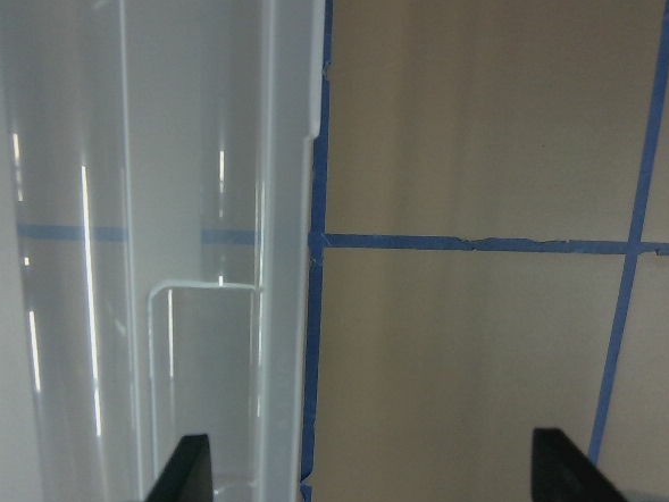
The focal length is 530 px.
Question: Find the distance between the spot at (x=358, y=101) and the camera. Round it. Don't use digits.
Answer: Fourteen inches.

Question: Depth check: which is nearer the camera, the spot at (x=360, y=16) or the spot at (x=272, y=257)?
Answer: The spot at (x=272, y=257).

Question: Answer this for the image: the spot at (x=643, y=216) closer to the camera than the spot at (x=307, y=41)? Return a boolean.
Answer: False

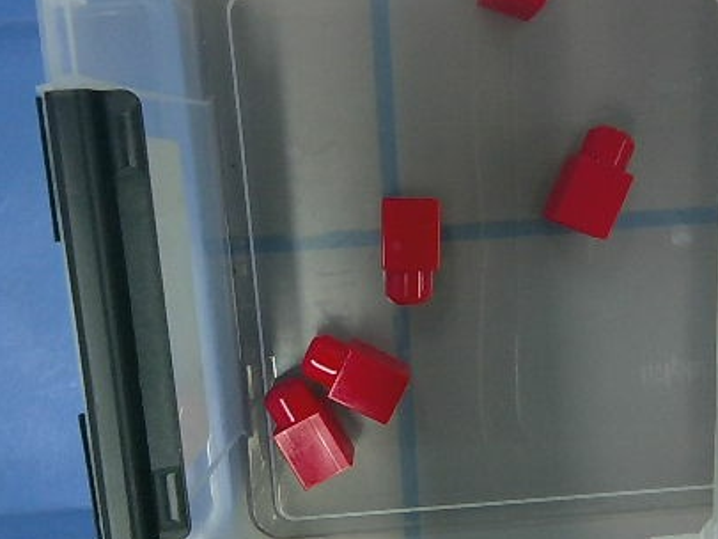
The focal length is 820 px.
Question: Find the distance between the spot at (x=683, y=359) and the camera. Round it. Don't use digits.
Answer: Nineteen inches.

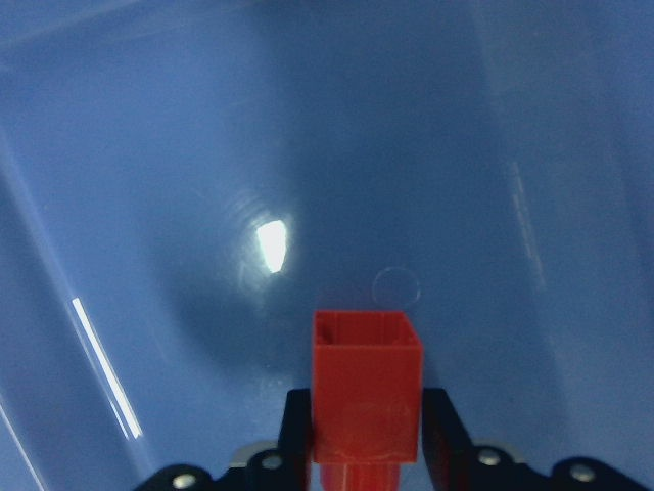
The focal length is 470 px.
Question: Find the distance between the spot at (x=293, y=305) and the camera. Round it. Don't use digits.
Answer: Six inches.

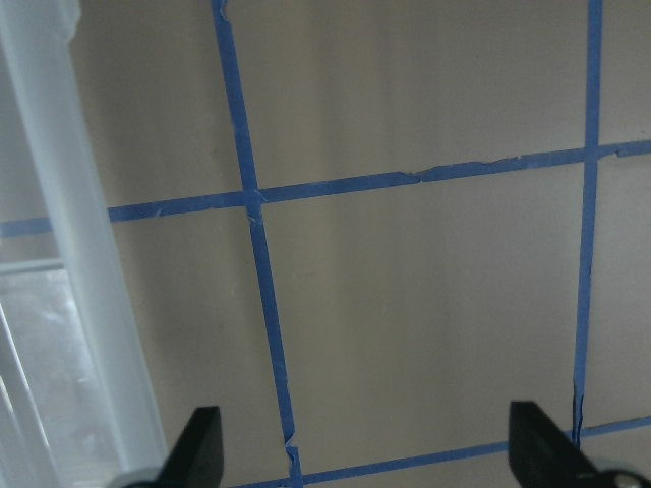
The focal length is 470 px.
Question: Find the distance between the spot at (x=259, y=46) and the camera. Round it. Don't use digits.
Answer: Eleven inches.

